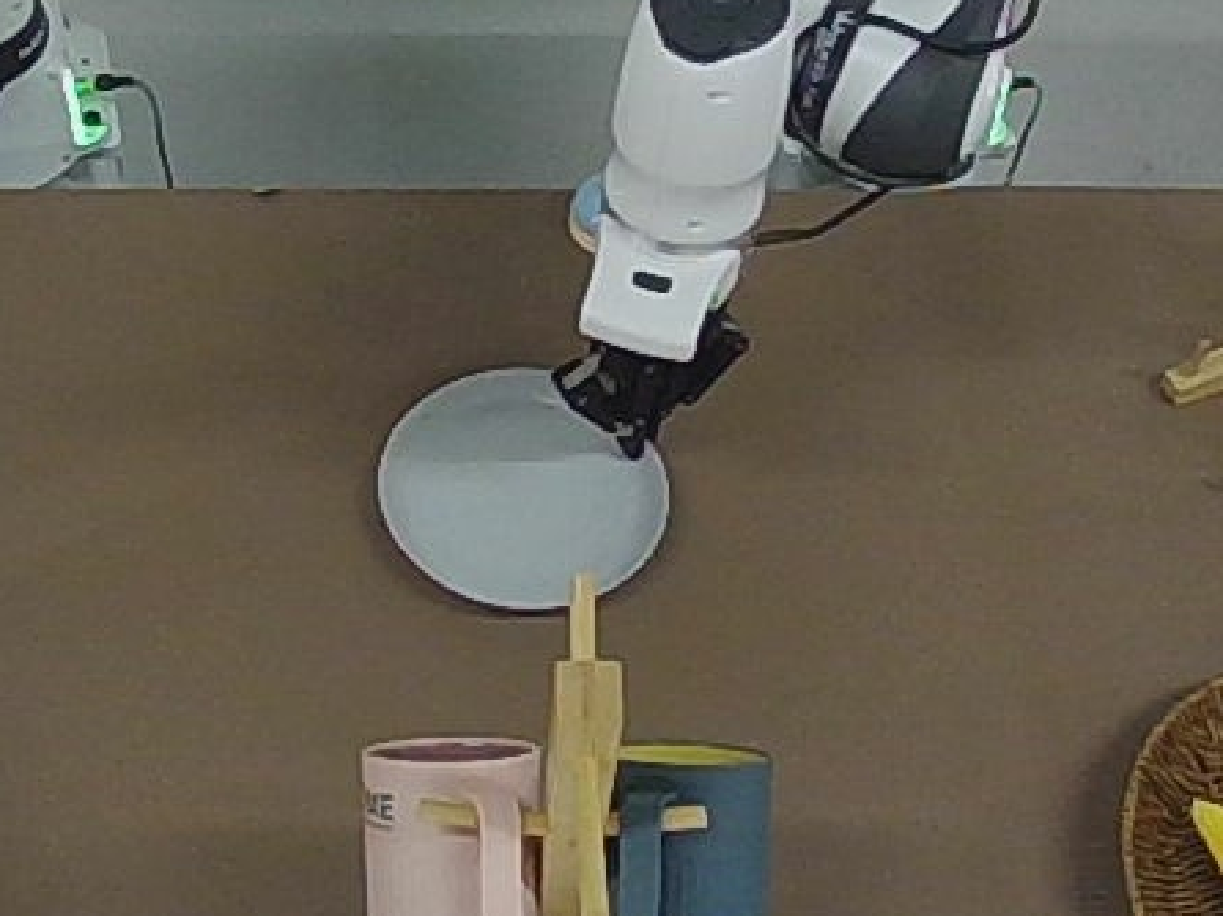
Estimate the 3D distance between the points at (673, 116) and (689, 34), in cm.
4.1
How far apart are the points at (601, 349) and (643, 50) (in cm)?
22.5
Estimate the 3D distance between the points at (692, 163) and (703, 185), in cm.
1.6
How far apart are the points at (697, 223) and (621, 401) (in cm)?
19.8
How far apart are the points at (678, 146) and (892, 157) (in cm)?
12.2
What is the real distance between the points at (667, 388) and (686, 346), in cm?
14.6
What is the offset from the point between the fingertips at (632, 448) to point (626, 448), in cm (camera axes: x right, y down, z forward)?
-0.5, 0.0, -1.5
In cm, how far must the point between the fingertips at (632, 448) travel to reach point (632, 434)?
2.6
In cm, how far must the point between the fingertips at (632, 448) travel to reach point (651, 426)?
3.3
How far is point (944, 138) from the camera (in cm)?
87.5
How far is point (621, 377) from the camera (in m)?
1.024
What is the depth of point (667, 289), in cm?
90.6
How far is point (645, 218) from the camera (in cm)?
89.7
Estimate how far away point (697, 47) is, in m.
0.815
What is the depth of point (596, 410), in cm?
103.7
